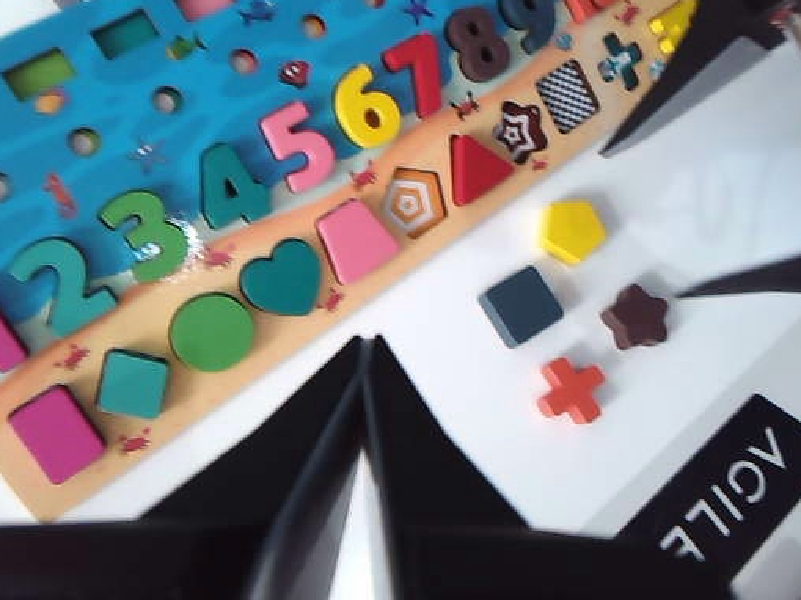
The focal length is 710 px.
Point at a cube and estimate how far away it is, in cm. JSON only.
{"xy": [520, 307], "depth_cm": 35.7}
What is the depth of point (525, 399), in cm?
35.7
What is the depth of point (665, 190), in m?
0.411
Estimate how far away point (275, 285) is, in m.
0.323
